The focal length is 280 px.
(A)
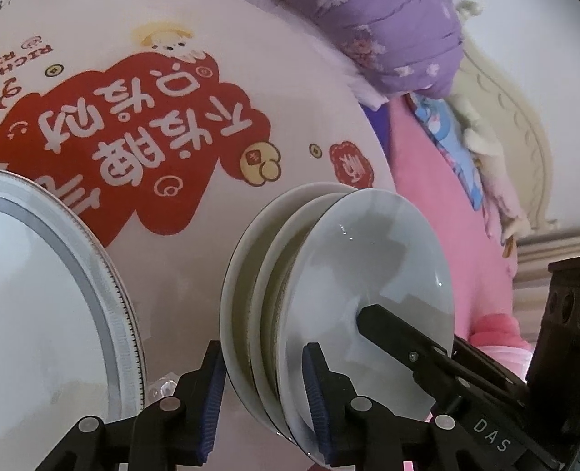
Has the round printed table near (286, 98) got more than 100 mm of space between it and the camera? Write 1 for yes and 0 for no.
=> 1
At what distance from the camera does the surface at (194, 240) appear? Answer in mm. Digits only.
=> 202
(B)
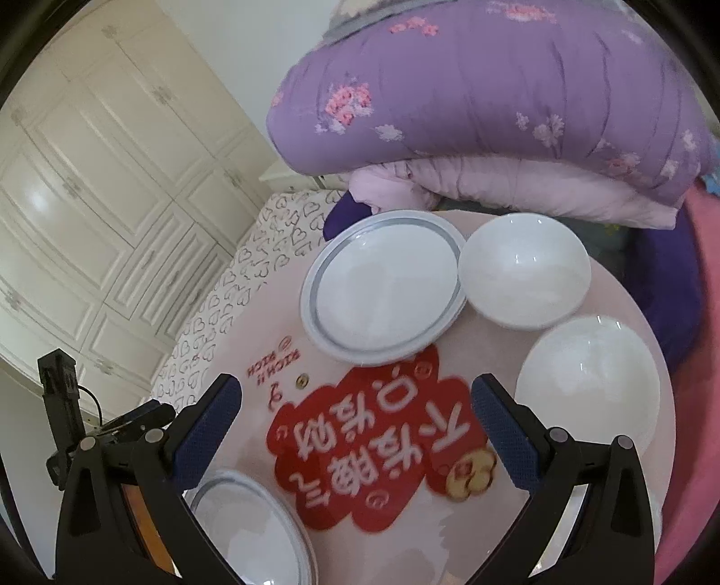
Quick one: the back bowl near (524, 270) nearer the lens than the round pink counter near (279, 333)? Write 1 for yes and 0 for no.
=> 1
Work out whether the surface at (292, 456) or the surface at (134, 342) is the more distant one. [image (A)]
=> surface at (292, 456)
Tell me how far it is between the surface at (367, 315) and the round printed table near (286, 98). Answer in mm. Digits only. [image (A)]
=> 252
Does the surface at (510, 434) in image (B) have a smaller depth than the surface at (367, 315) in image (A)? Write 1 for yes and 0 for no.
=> 1
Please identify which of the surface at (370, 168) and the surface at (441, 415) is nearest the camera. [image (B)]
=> surface at (441, 415)
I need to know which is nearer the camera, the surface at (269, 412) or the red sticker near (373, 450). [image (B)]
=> red sticker near (373, 450)
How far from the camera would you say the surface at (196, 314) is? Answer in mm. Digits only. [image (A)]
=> 188
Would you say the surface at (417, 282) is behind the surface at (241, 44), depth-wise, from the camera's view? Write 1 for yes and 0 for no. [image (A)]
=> 0
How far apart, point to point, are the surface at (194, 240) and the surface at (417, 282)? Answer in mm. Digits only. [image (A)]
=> 156
